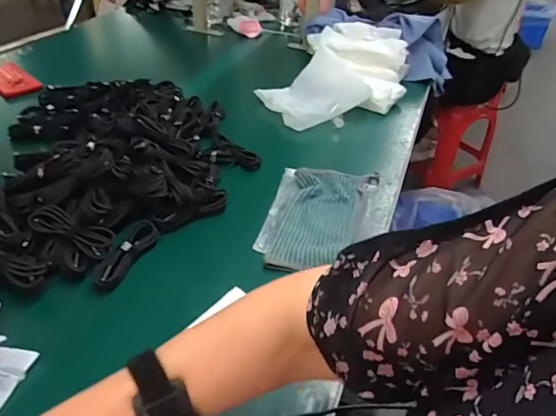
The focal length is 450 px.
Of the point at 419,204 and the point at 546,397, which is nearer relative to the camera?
the point at 546,397

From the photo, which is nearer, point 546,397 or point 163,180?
point 546,397

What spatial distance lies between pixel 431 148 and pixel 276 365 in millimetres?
1713

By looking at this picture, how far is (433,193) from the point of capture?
60.40 inches

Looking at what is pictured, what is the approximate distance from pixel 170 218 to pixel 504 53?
1512 mm

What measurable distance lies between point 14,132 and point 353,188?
60.0 cm

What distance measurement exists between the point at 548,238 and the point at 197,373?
22.5 cm

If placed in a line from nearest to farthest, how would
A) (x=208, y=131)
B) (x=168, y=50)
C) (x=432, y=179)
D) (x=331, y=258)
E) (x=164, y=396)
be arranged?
(x=164, y=396)
(x=331, y=258)
(x=208, y=131)
(x=168, y=50)
(x=432, y=179)

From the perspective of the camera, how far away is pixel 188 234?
2.082ft

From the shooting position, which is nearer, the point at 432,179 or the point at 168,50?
the point at 168,50

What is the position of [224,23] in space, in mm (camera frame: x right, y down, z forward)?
(-162, -563, 1377)

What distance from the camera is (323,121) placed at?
85.4 cm

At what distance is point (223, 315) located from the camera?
32.2 centimetres

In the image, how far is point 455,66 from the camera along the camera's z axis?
1457mm

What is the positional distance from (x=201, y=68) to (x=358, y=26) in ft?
1.685

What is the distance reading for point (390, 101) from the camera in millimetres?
915

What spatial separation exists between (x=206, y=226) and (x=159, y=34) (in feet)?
3.194

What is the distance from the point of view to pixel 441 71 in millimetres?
1078

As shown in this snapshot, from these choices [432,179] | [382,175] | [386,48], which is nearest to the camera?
[382,175]

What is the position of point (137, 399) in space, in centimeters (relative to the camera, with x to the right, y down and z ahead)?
(-8.9, 12.2, 28.7)

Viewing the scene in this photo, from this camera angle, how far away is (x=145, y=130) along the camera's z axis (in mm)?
706

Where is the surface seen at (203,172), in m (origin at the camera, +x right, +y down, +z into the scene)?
(-0.111, -0.053, 0.673)

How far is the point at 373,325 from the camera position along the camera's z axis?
282 millimetres
